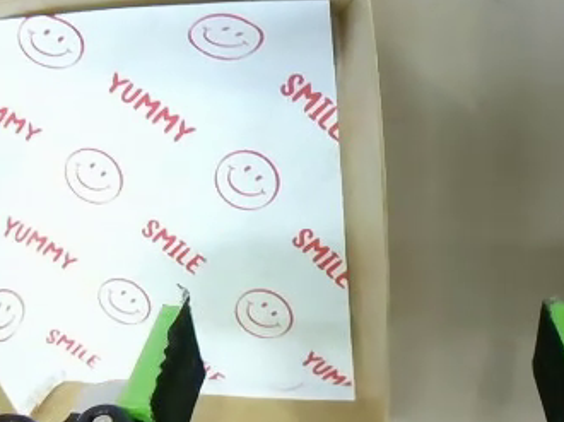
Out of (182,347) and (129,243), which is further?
(129,243)

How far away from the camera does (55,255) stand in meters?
0.189

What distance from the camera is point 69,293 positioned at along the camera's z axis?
0.195 meters

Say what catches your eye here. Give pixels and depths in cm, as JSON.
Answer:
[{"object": "empty lined box", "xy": [134, 166], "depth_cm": 17.2}]

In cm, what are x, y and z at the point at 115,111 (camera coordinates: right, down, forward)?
(-4.5, -2.6, 16.2)

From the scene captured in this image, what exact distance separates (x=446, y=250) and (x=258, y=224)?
53 millimetres

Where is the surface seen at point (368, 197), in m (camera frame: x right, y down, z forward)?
(0.023, -0.004, 0.165)

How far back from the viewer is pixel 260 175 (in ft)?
0.551

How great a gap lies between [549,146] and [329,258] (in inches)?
2.68

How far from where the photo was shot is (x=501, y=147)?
153 mm

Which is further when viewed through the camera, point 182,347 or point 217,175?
point 217,175

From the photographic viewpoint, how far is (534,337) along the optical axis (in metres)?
0.176

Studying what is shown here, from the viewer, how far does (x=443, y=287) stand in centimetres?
17.3

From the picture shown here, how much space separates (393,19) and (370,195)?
4.7cm

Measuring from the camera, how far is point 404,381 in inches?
7.48

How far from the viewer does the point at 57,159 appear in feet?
0.565

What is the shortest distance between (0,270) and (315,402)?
0.357 feet

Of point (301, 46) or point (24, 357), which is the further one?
point (24, 357)
